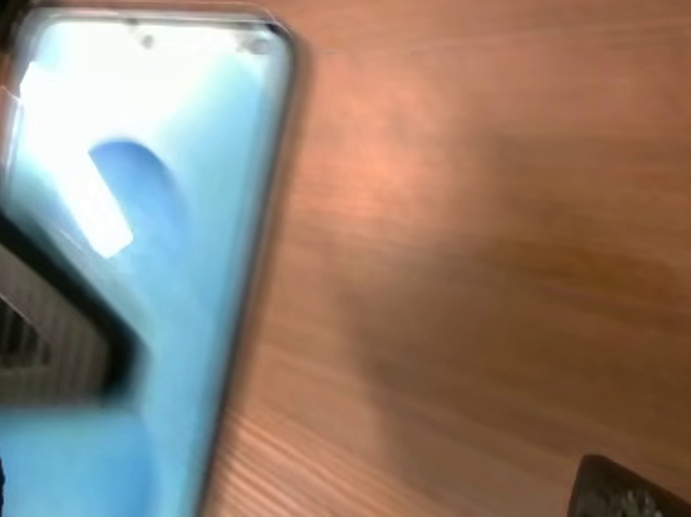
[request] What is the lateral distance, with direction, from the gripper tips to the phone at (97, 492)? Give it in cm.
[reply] Probably 3.8 cm to the left.
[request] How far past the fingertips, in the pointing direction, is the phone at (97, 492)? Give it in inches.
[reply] 0.6 in ahead.
